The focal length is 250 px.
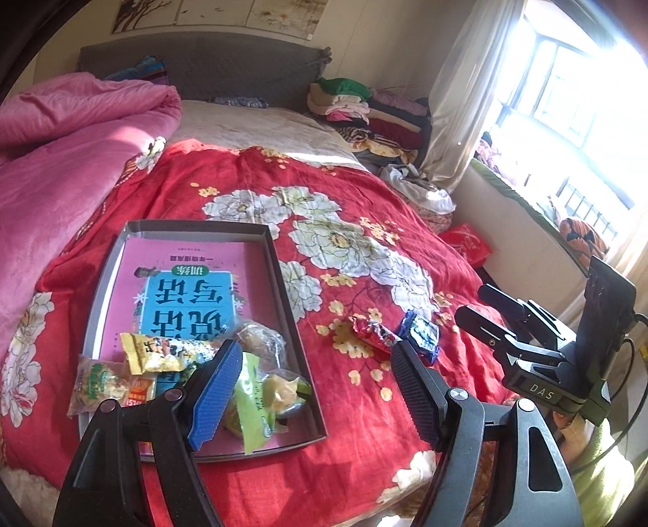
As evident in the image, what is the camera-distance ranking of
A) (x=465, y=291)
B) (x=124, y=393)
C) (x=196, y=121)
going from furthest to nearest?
(x=196, y=121) > (x=465, y=291) > (x=124, y=393)

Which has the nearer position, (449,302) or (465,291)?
(449,302)

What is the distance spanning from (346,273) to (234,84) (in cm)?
189.5

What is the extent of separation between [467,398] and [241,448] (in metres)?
0.198

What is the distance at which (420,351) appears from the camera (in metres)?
0.314

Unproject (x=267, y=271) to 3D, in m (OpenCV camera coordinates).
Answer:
(-0.071, -0.009, 0.340)

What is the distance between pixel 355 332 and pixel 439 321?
0.548 feet

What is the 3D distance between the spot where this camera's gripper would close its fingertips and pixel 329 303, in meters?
0.202

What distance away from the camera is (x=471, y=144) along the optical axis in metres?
1.356

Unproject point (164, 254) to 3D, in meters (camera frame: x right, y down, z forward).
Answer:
(-0.212, -0.032, 0.297)

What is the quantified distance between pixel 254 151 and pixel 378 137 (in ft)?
4.259

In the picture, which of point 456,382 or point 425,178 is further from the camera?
point 425,178

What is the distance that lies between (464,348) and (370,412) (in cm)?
20.4

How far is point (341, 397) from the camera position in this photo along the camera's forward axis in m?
0.247

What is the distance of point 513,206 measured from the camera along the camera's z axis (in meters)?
1.240

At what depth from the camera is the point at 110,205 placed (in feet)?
1.016

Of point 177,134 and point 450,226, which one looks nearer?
point 177,134

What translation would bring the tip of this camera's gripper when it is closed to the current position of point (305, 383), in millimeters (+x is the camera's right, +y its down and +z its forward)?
(-12, 62, 86)

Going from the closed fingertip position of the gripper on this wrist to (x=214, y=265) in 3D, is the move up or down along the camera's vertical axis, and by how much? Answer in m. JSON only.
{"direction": "up", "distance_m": 0.051}

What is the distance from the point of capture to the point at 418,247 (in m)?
0.512

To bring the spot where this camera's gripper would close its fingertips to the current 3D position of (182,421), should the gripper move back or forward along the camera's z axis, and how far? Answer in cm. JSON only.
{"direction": "back", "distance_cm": 6.8}

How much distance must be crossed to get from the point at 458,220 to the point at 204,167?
1744 millimetres

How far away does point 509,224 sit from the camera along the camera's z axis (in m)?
1.287

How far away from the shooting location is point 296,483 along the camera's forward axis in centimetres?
17.1

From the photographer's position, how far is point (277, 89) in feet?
5.039

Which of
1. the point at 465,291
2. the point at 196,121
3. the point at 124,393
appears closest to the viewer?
the point at 124,393

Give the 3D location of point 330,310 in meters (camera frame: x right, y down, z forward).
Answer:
(0.015, 0.043, 0.324)
